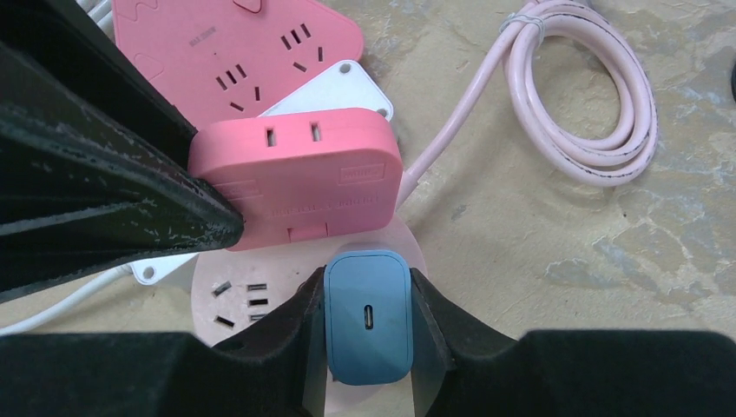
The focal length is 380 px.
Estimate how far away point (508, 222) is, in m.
0.196
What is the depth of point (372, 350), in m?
0.118
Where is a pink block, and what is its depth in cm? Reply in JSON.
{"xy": [305, 168], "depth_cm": 10.8}
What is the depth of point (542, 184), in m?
0.198
